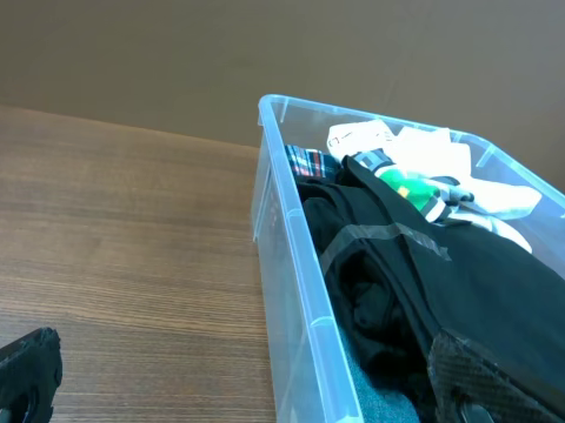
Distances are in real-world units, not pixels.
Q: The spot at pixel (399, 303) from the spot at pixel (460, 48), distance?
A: about 531 mm
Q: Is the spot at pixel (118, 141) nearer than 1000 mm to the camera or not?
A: yes
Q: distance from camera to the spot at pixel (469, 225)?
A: about 306 mm
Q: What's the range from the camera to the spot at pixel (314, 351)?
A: about 150 mm
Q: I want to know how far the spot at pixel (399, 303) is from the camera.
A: about 189 mm
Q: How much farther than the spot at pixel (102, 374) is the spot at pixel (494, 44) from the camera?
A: about 340 mm
